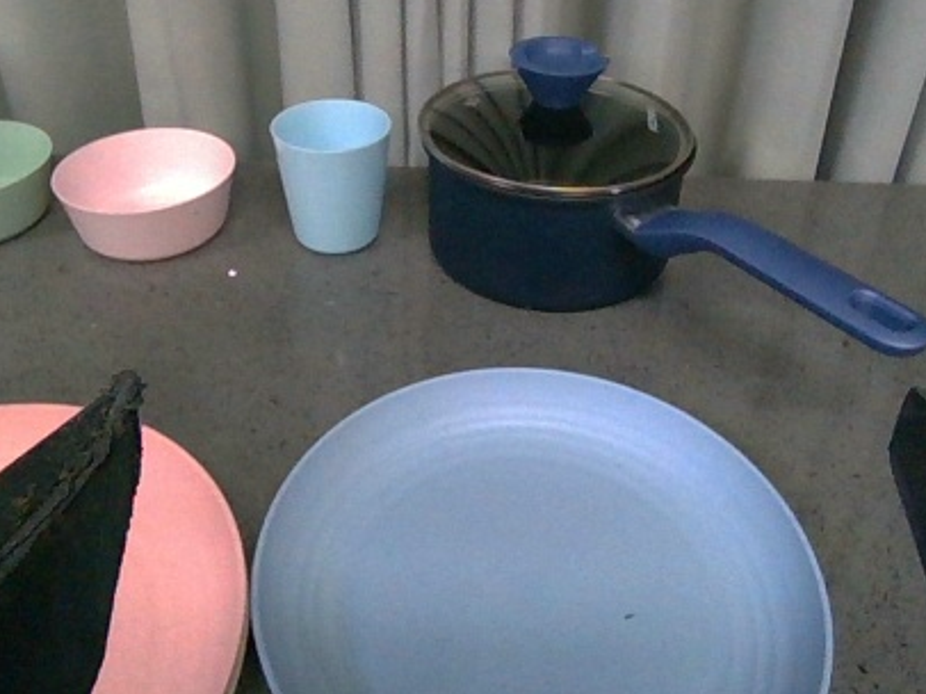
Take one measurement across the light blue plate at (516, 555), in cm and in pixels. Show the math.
Actual size ≈ 22.0 cm
Edges: (256, 558), (815, 558)
Size in the image = 815 - 256 = 559 px
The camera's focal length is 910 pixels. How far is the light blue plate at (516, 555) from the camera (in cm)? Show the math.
Depth = focal length · actual size / size in the image = 910 · 22.0 / 559 = 35.8 cm
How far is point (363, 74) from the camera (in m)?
0.666
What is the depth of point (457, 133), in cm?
55.6
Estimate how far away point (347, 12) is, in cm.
64.2
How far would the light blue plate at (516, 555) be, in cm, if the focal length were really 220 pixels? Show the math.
Depth = focal length · actual size / size in the image = 220 · 22.0 / 559 = 8.7 cm
